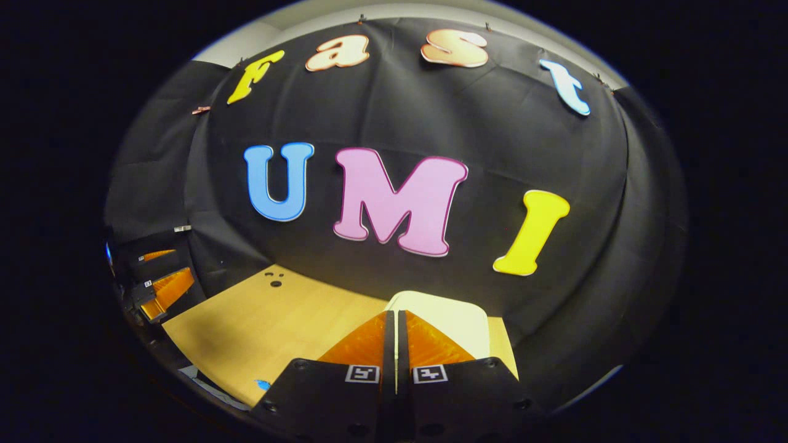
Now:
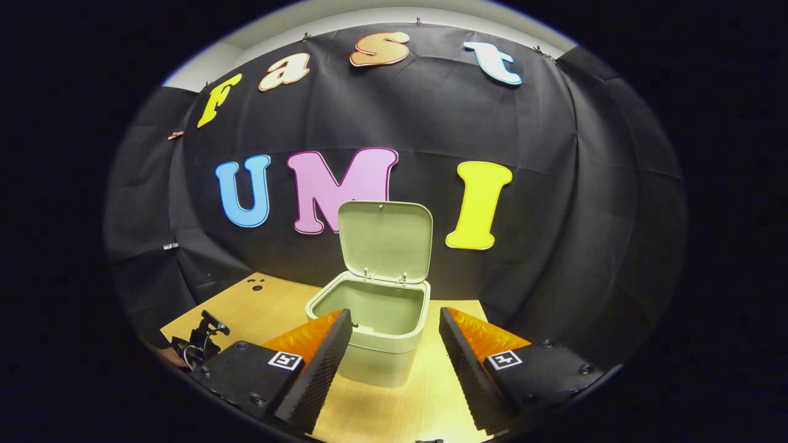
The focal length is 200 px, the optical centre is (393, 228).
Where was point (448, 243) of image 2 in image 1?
[495, 267]
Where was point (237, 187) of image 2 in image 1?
[269, 175]
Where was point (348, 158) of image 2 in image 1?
[411, 164]
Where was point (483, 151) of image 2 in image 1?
[550, 181]
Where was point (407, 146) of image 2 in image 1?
[478, 162]
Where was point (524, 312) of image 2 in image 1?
[540, 333]
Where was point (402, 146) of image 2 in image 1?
[473, 161]
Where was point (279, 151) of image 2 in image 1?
[326, 141]
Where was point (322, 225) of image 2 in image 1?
[367, 232]
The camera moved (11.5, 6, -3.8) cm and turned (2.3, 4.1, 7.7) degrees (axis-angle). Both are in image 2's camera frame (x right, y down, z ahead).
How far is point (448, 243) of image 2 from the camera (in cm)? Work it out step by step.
Match in image 1: (495, 267)
Lens distortion: too large to triangulate
Depth ≈ 59.3 cm
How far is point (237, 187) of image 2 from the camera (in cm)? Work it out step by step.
Match in image 1: (269, 175)
Lens distortion: too large to triangulate
Depth ≈ 59.2 cm
